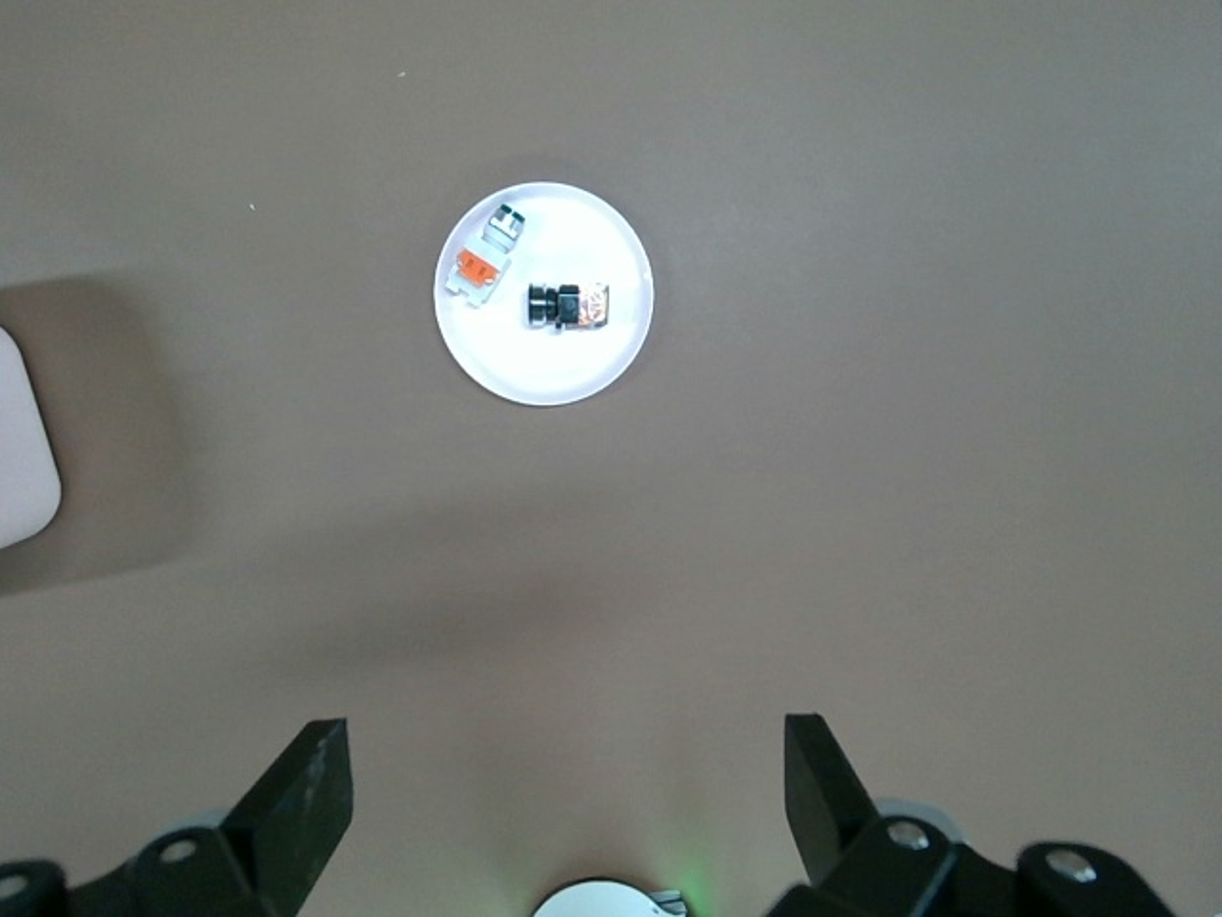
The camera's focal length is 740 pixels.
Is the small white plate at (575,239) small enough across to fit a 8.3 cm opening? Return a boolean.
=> false
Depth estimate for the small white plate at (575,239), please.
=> about 63.0 cm
